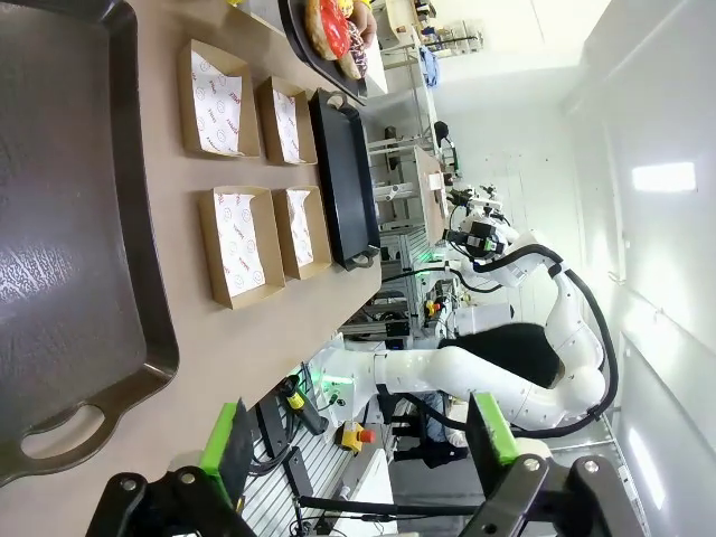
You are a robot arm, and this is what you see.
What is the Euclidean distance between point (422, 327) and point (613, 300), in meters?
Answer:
~2.377 m
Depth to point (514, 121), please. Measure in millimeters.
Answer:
~4116 mm
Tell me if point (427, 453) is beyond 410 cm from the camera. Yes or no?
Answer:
no
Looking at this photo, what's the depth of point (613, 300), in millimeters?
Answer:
~3486 mm
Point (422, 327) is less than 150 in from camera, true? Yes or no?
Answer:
yes
